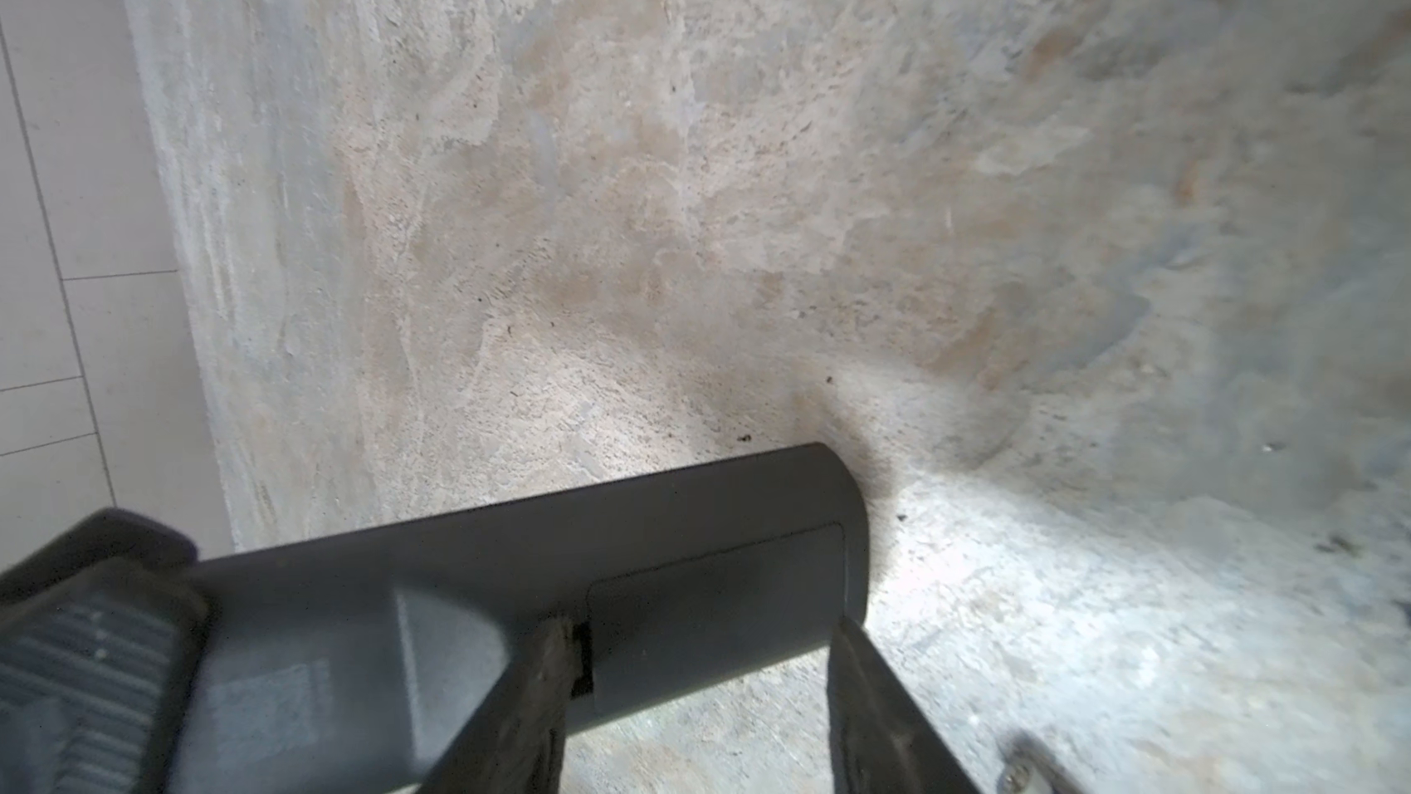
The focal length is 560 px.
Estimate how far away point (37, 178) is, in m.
0.354
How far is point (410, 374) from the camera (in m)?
0.228
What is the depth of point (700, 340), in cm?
14.7
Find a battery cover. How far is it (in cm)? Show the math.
Pixel: (719, 583)
Edge pixels: (703, 556), (732, 675)
Apparent size = √((732 - 703)² + (675 - 556)²) = 122 px
Actual size ≈ 2.4 cm
Distance = focal length · actual size / apparent size = 560 · 2.4 / 122 = 11.0 cm
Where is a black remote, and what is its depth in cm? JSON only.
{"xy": [521, 575], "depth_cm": 9.6}
